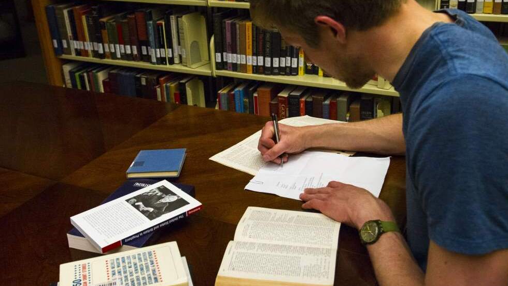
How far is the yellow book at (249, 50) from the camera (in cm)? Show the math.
Endpoints: (248, 21), (248, 73)
Real size ≈ 28.4 cm
Size in pixels = 73 - 21 = 52 px
Focal length ≈ 500 px
Depth = focal length * real size / size in pixels = 500 * 28.4 / 52 = 273.1 cm
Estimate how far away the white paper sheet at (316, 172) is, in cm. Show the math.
Endpoints: (252, 178), (387, 173)
Real size ≈ 34.5 cm
Size in pixels = sqrt((387 - 252)^2 + (178 - 173)^2) = 135 px
Depth = focal length * real size / size in pixels = 500 * 34.5 / 135 = 127.8 cm
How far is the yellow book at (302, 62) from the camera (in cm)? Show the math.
Endpoints: (301, 49), (301, 76)
Real size ≈ 14.4 cm
Size in pixels = 76 - 49 = 27 px
Depth = focal length * real size / size in pixels = 500 * 14.4 / 27 = 266.7 cm
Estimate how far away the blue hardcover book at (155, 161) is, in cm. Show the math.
Endpoints: (130, 164), (184, 163)
Real size ≈ 14.1 cm
Size in pixels = sqrt((184 - 130)^2 + (164 - 163)^2) = 54 px
Depth = focal length * real size / size in pixels = 500 * 14.1 / 54 = 130.6 cm
